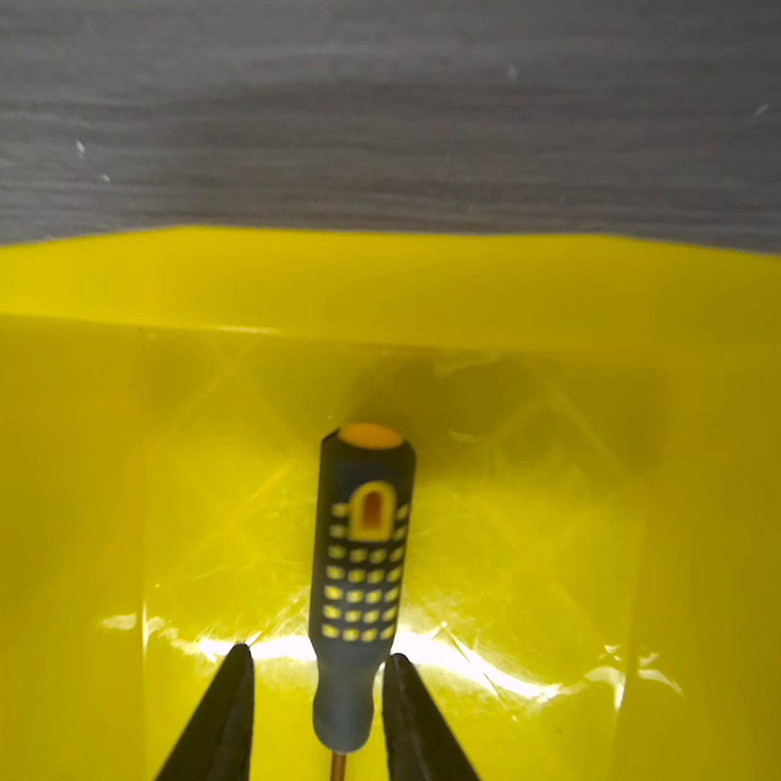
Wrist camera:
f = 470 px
| finger alignment to the screwdriver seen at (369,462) | right 11 millimetres, up 22 millimetres |
| camera range to the screwdriver | 117 millimetres |
